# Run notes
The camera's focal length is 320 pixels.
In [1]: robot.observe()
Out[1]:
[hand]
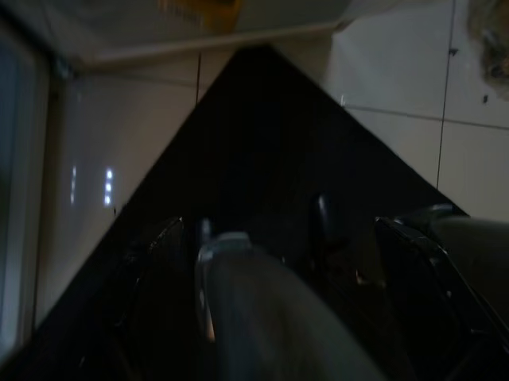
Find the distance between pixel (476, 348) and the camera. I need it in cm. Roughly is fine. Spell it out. seven centimetres
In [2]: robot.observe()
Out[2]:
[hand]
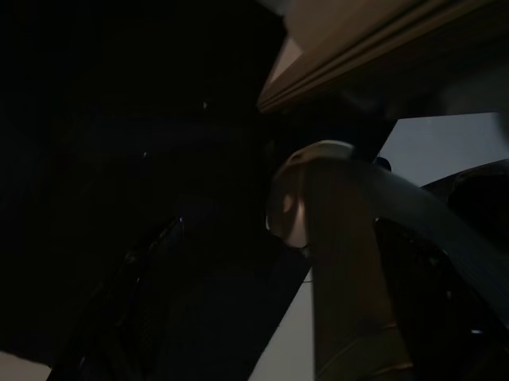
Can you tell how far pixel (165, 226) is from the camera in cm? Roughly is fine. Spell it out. ten centimetres
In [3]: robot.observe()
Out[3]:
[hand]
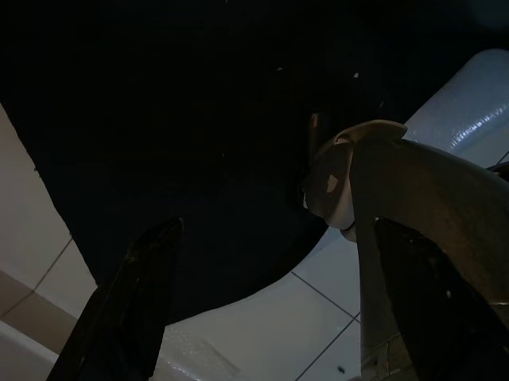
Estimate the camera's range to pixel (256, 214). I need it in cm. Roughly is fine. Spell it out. sixty-one centimetres
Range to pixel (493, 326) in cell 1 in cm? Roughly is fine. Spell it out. six centimetres
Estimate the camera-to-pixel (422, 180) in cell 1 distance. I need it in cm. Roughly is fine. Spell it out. seventy-five centimetres
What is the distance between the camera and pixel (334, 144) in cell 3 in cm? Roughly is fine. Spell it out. thirty-three centimetres
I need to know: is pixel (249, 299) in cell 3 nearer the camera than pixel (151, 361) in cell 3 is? no
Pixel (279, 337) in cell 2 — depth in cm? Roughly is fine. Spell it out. sixty-seven centimetres
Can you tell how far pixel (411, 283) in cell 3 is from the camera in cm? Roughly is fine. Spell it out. nine centimetres
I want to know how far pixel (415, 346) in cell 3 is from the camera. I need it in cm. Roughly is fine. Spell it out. eight centimetres
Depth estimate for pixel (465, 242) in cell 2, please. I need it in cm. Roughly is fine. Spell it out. eleven centimetres
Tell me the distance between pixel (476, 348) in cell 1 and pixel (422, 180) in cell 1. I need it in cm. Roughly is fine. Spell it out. seventy-seven centimetres
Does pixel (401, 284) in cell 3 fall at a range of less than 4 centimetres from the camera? no
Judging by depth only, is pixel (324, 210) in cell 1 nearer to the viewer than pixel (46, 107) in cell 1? no
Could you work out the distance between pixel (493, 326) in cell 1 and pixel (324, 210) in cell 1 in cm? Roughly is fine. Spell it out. sixty-two centimetres
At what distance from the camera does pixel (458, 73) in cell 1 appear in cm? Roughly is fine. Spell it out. seventy-seven centimetres
